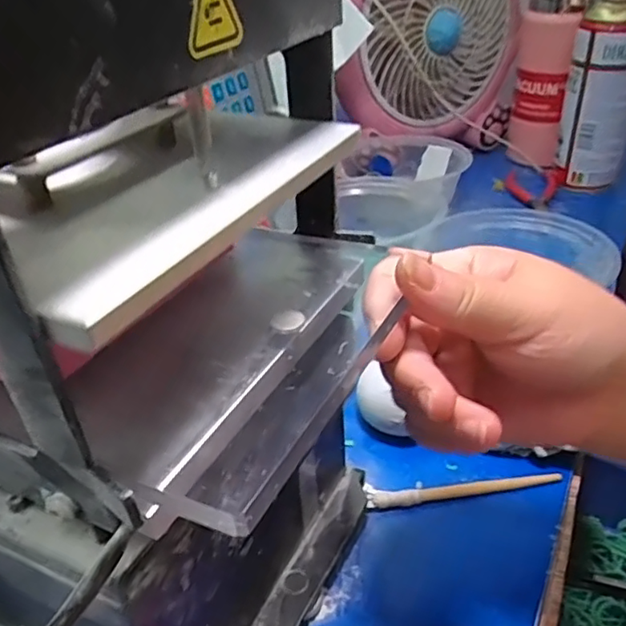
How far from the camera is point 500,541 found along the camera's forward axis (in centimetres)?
30.2

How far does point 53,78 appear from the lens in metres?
0.11

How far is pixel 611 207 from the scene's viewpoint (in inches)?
25.99

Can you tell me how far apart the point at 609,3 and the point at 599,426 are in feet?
1.64

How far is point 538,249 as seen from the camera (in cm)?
47.2

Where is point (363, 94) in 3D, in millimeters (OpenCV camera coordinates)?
(53, -226, 663)

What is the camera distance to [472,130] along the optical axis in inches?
28.07

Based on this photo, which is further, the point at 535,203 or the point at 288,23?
the point at 535,203

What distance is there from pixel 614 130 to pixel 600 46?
76 mm

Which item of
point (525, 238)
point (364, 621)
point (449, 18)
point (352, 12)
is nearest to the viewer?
point (364, 621)

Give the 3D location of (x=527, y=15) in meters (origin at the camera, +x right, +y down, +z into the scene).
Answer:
(0.219, -0.301, 0.654)

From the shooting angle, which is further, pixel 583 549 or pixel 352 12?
pixel 352 12

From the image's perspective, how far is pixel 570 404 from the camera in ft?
0.72

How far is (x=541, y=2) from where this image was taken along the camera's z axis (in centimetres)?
64.4

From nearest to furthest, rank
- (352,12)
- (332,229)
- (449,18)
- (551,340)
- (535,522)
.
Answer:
1. (551,340)
2. (332,229)
3. (535,522)
4. (352,12)
5. (449,18)

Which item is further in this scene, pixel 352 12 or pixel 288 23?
pixel 352 12

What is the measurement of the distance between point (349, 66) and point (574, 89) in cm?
22.2

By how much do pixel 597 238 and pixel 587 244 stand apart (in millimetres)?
11

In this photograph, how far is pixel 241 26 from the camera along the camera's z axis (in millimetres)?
157

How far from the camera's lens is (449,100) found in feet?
2.38

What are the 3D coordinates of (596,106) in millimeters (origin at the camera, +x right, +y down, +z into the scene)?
(268, -193, 593)

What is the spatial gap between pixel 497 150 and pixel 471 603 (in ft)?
1.88

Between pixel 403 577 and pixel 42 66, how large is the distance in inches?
10.42
